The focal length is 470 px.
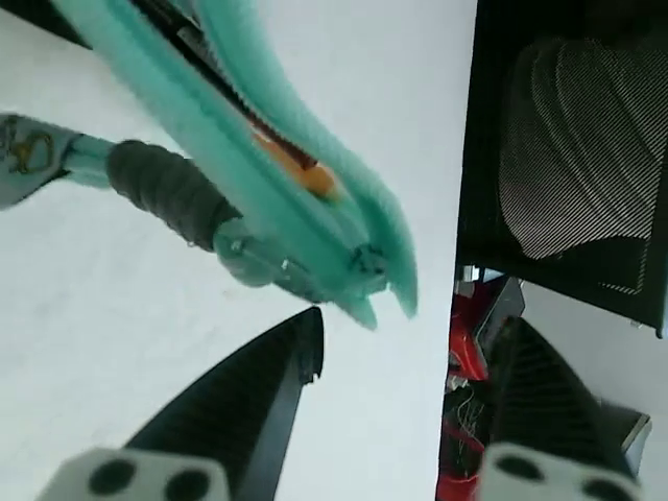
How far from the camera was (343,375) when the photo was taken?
1.418 feet

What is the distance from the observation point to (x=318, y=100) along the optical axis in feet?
1.115

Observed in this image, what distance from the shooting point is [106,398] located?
0.275m

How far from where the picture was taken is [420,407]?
55.2cm

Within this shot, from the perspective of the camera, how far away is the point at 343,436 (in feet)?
1.486

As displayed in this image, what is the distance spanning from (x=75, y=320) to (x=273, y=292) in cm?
13.3

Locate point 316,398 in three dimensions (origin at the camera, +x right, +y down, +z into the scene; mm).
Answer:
(-24, 128, 411)

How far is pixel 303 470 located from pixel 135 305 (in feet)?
0.761

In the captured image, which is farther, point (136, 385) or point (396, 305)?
point (396, 305)

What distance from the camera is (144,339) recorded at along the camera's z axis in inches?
11.27

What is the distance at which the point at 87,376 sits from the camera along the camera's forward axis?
264 mm

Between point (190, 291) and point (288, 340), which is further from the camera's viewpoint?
point (190, 291)

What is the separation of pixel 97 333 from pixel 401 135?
0.932ft

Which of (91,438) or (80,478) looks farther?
(91,438)

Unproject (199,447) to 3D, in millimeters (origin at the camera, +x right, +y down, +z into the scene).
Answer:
(-25, 33, 80)

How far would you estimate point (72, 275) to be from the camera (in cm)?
24.8

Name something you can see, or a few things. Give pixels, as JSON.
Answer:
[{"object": "pouch", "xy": [262, 177]}]

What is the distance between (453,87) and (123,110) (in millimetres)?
319
